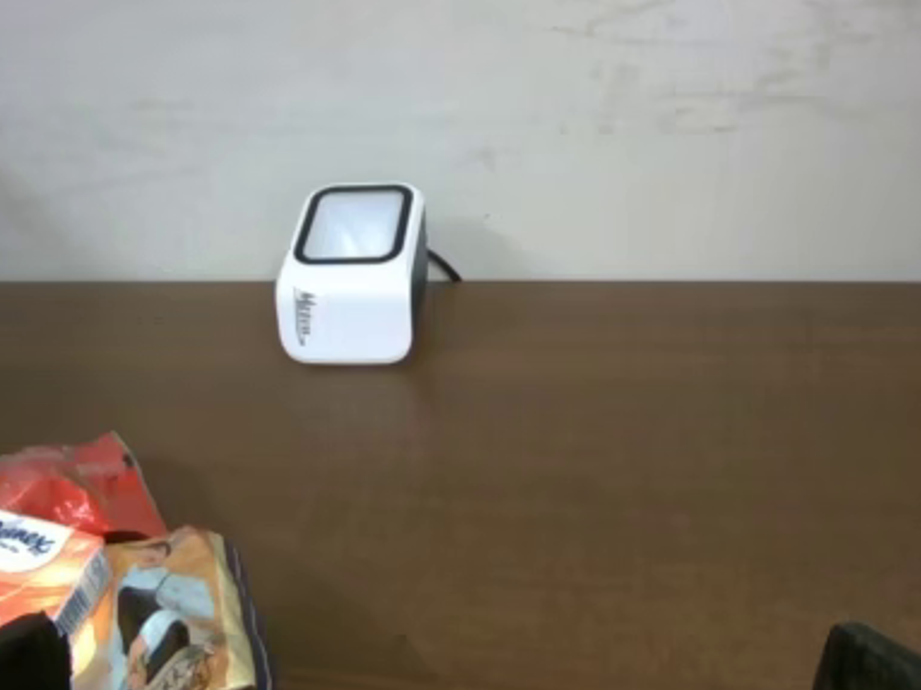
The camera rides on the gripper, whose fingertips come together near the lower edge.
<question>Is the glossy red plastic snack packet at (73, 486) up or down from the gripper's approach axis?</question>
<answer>down</answer>
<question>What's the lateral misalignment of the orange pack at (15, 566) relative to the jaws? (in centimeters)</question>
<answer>left 14.2</answer>
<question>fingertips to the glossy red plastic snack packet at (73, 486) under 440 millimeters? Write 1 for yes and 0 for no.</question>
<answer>1</answer>
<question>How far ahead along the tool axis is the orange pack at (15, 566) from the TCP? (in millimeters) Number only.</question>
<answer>137</answer>
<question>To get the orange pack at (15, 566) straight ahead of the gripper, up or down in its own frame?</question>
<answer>down</answer>
